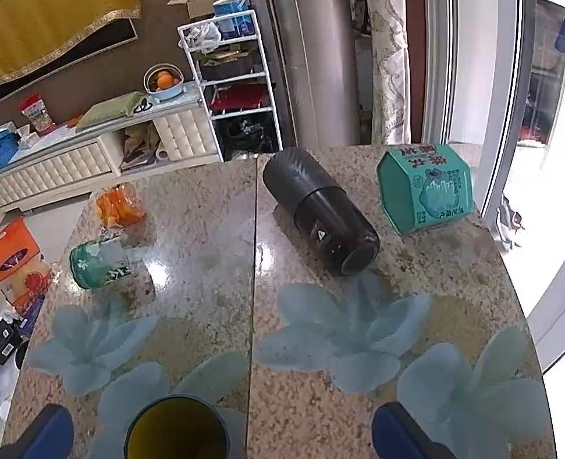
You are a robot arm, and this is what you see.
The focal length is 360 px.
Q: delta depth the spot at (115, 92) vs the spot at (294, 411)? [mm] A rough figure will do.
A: 1512 millimetres
